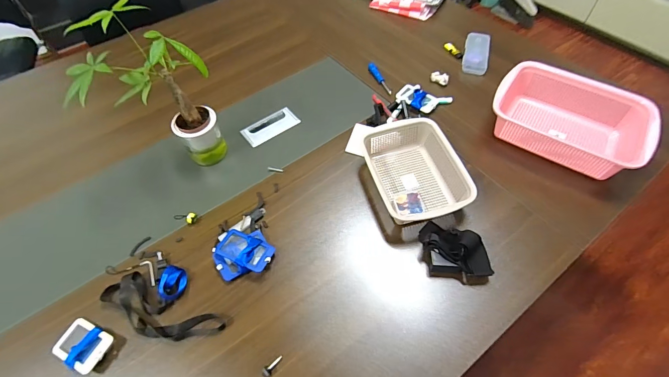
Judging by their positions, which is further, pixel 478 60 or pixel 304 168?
pixel 478 60

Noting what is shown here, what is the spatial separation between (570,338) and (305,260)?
3.502 feet

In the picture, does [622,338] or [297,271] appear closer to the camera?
[297,271]

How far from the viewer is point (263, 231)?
2.549 feet

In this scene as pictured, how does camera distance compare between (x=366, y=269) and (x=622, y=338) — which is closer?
(x=366, y=269)

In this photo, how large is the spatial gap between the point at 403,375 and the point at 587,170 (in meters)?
0.612

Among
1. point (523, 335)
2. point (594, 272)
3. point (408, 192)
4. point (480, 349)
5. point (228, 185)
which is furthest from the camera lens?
point (594, 272)

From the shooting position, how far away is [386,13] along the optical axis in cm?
124.3

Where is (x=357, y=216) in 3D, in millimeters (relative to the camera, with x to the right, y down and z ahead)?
(53, 65, 790)

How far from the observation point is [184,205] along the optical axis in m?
0.905

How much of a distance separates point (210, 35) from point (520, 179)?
1.076 meters

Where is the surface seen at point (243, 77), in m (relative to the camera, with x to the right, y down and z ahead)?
(-0.280, -0.342, 1.067)

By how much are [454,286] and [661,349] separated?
105.3 cm

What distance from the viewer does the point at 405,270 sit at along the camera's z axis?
2.359 feet

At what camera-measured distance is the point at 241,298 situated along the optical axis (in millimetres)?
690

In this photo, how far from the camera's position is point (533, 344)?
3.888 ft

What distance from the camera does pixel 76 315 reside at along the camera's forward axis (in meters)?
0.685

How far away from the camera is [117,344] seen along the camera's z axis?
64.5cm

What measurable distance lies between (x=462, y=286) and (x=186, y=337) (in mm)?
540

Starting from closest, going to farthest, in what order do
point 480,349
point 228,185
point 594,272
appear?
point 480,349, point 228,185, point 594,272

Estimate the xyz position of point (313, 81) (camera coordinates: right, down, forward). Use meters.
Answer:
(-0.066, -0.330, 1.068)

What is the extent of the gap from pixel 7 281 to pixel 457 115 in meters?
1.202

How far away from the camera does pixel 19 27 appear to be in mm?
1711
